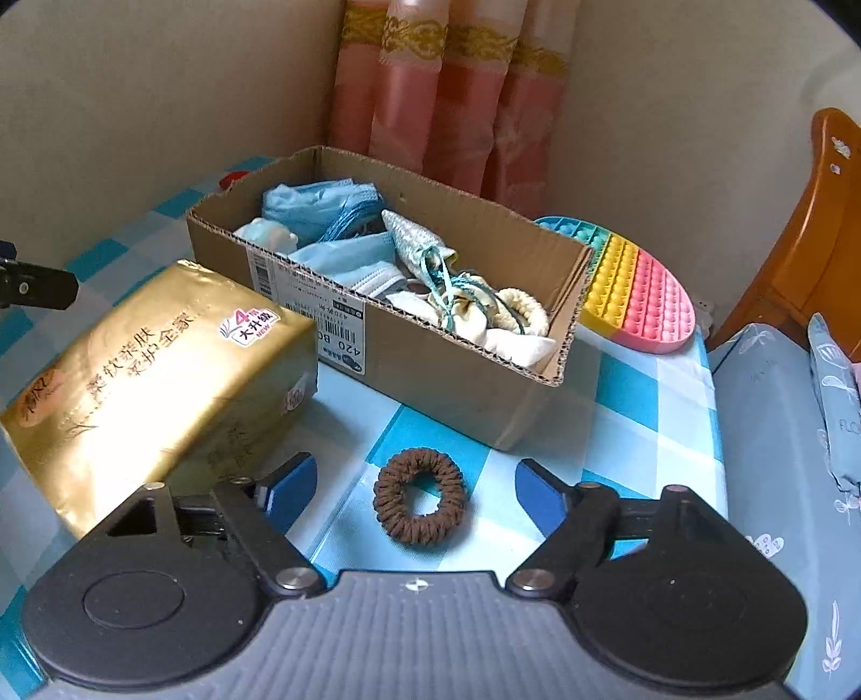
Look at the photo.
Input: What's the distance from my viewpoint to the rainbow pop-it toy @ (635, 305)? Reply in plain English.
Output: 32.7 centimetres from the camera.
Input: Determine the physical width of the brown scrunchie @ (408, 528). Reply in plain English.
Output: Around 4.1 centimetres across.
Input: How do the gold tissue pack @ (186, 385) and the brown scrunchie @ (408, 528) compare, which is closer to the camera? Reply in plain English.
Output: The gold tissue pack, it seems.
